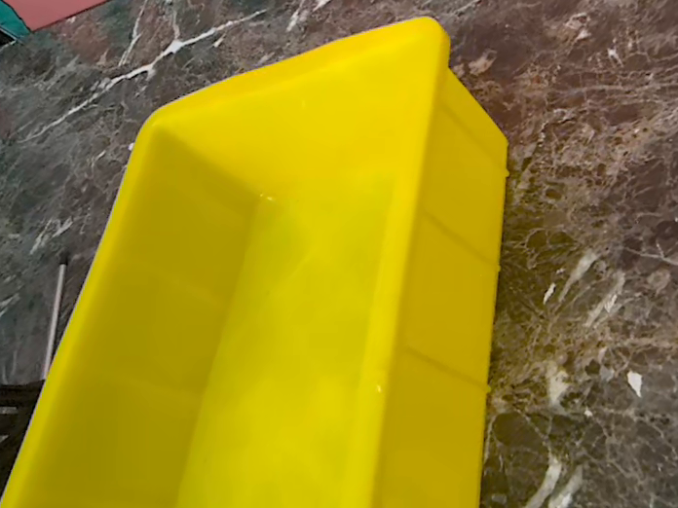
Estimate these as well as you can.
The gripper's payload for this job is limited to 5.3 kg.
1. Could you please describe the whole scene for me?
An empty yellow plastic container with an open top sits on a dark, veined stone-like surface. A pink and teal area shows in the top left corner, and a thin rod and something dark are partly visible at the left edge.
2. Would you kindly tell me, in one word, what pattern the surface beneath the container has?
Marbled
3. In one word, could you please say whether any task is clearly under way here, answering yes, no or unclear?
Unclear
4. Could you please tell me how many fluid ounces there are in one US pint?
There are 16 US fluid ounces in one US liquid pint.
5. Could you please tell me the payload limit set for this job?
5.3 kg
6. How far is the bin at pixel column 297, row 284 located from the spot at column 454, row 235? Round it.
12 cm
